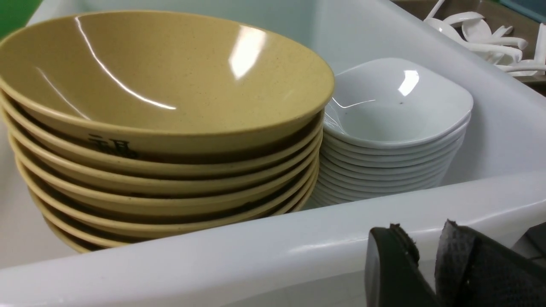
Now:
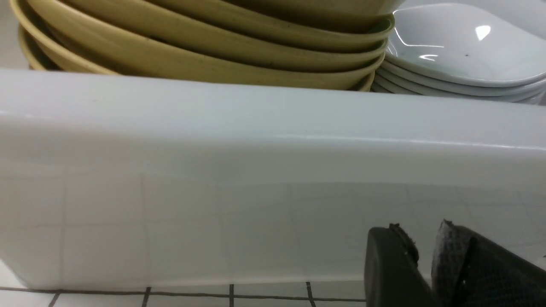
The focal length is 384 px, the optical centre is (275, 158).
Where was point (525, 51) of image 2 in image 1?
[448, 94]
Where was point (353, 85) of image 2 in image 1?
[301, 175]
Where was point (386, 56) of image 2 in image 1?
[326, 136]
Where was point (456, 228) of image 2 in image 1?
on the gripper
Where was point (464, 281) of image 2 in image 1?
on the gripper
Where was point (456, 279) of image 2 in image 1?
on the gripper
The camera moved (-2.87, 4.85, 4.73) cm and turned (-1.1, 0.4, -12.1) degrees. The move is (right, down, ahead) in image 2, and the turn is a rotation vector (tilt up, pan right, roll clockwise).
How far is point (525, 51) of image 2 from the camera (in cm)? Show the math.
In image 1: (448, 94)
Lens distortion: small
Corrected for the turn = (448, 94) rotated by (1.1, -0.4, 12.1) degrees = (456, 124)
Parallax in y = 124 − 51 = 73 px
Pixels from centre = 124 − 158 = -34 px
Depth = (focal length × move down − pixels from centre × move ahead) / parallax = (384 × 4.85 − (-34) × 4.73) / 73 = (1862.4 − (-160.82)) / 73 = 2023.22 / 73 = 27.7 cm
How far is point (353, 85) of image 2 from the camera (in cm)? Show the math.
In image 1: (301, 175)
Lens distortion: small
Corrected for the turn = (301, 175) rotated by (1.1, -0.4, 12.1) degrees = (295, 172)
Parallax in y = 172 − 85 = 87 px
Pixels from centre = 172 − 158 = 14 px
Depth = (focal length × move down − pixels from centre × move ahead) / parallax = (384 × 4.85 − 14 × 4.73) / 87 = (1862.4 − 66.22) / 87 = 1796.18 / 87 = 20.6 cm
